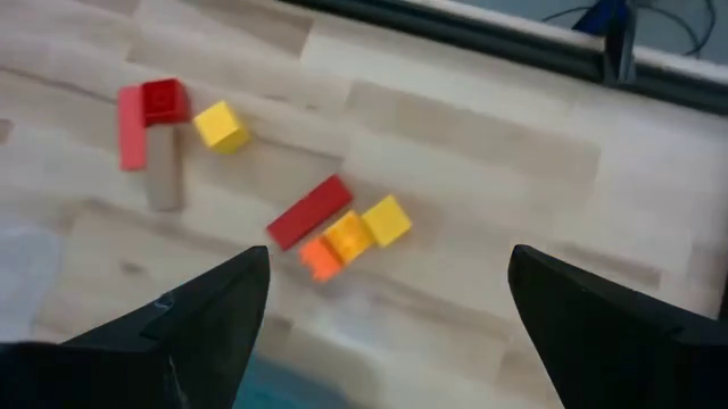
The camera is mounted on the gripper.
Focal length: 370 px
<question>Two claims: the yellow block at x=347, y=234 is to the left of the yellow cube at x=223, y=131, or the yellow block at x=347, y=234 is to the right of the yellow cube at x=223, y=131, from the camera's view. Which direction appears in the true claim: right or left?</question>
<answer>right</answer>
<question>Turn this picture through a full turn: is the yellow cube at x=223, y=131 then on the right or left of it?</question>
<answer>left</answer>
